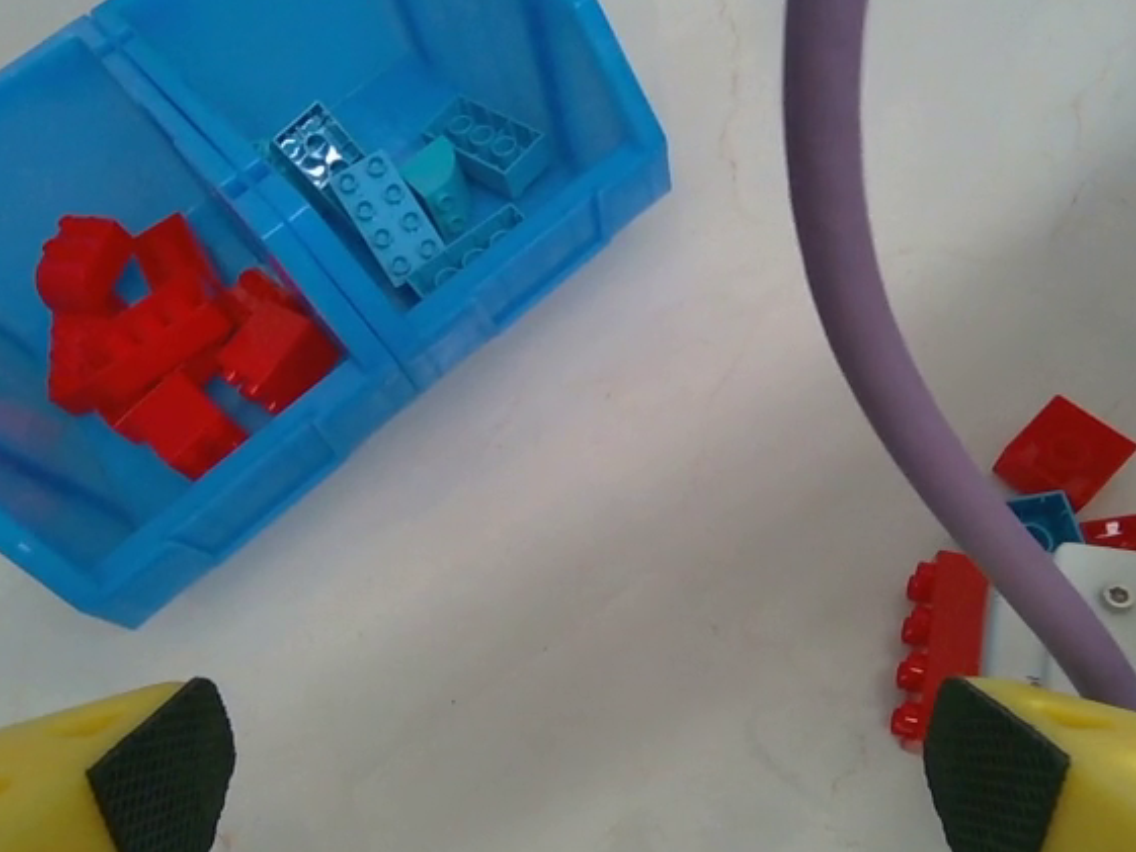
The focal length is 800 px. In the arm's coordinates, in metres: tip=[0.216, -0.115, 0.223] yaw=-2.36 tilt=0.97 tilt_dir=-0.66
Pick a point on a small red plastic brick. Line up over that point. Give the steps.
Small red plastic brick: pixel (1068, 450)
Going straight down, the gripper lands at: (688, 817)
Error right in the image ≈ 0.146 m
Error up in the image ≈ 0.114 m
Image right, in the arm's axes = (cos(yaw), sin(yaw)) = (cos(-2.36), sin(-2.36)) = (-0.710, -0.704)
Image up, in the arm's axes = (-sin(yaw), cos(yaw)) = (0.704, -0.710)
Move = error right × image right + error up × image up = 0.146 × (-0.710, -0.704) + 0.114 × (0.704, -0.710) = (-0.023, -0.184) m
Goal = tip + move = (0.216, -0.115) + (-0.023, -0.184) = (0.193, -0.299) m
Distance to move = √((-0.023)² + (-0.184)²) = 0.185 m
Lined up before the move (within 0.02 m)? 0.185 ≥ 0.02, so no
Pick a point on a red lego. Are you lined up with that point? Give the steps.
Red lego: pixel (177, 419)
Going straight down, the gripper lands at: (688, 817)
Error right in the image ≈ -0.212 m
Error up in the image ≈ 0.161 m
Image right, in the arm's axes = (cos(yaw), sin(yaw)) = (cos(-2.36), sin(-2.36)) = (-0.710, -0.704)
Image up, in the arm's axes = (-sin(yaw), cos(yaw)) = (0.704, -0.710)
Move = error right × image right + error up × image up = -0.212 × (-0.710, -0.704) + 0.161 × (0.704, -0.710) = (0.264, 0.035) m
Goal = tip + move = (0.216, -0.115) + (0.264, 0.035) = (0.480, -0.080) m
Distance to move = √(0.264² + 0.035²) = 0.266 m
Lined up (within 0.02 m)? 0.266 ≥ 0.02, so no
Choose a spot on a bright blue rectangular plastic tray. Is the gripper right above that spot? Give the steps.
Bright blue rectangular plastic tray: pixel (82, 146)
Going straight down, the gripper lands at: (688, 817)
Error right in the image ≈ -0.277 m
Error up in the image ≈ 0.307 m
Image right, in the arm's axes = (cos(yaw), sin(yaw)) = (cos(-2.36), sin(-2.36)) = (-0.710, -0.704)
Image up, in the arm's axes = (-sin(yaw), cos(yaw)) = (0.704, -0.710)
Move = error right × image right + error up × image up = -0.277 × (-0.710, -0.704) + 0.307 × (0.704, -0.710) = (0.413, -0.023) m
Goal = tip + move = (0.216, -0.115) + (0.413, -0.023) = (0.629, -0.138) m
Distance to move = √(0.413² + (-0.023)²) = 0.414 m
Lined up (within 0.02 m)? 0.414 ≥ 0.02, so no
